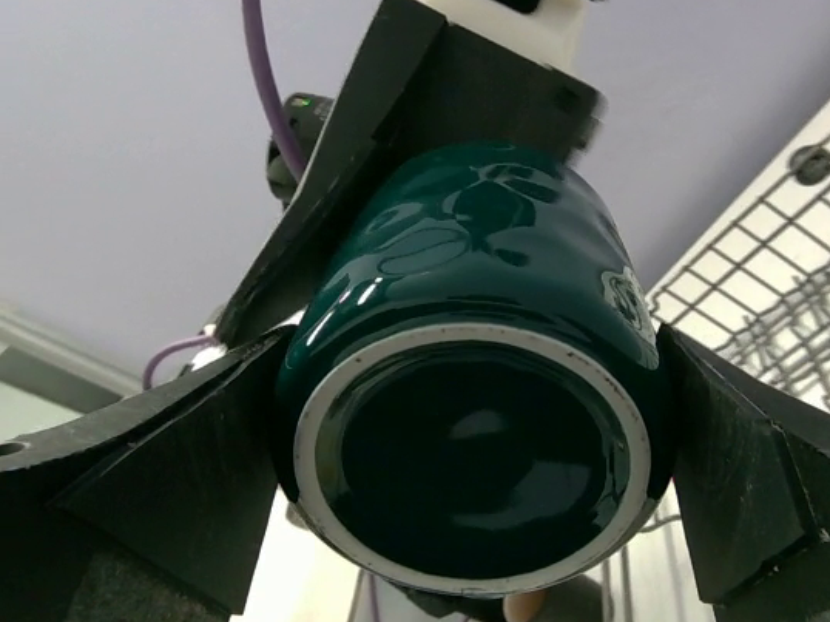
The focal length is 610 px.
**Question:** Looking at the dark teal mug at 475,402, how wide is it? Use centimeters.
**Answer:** 6.8 centimeters

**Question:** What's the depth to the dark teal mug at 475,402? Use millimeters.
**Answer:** 109 millimeters

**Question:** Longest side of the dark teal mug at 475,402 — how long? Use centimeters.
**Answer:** 10.4 centimeters

